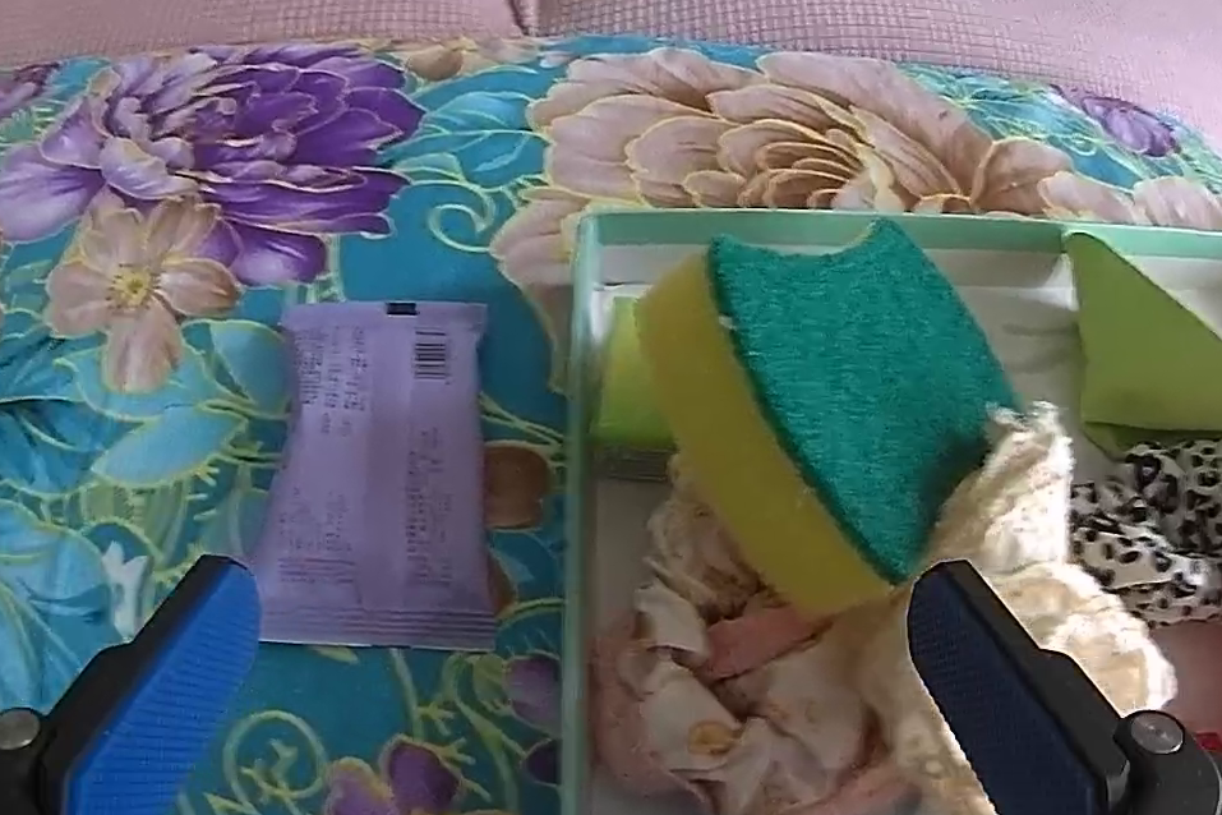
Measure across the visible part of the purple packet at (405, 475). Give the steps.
Physical span ≈ 5.4 cm
Edge pixels: (276, 475), (485, 475)
Span in the image = 485 − 276 = 209 px
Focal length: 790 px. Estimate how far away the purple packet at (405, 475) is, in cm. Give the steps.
Depth = focal length × physical span / span in the image = 790 × 5.4 / 209 = 20.4 cm
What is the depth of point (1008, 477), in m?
0.134
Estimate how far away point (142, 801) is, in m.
0.069
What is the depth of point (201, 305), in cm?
24.3
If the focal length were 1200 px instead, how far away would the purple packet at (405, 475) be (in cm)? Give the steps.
Depth = focal length × physical span / span in the image = 1200 × 5.4 / 209 = 31.0 cm
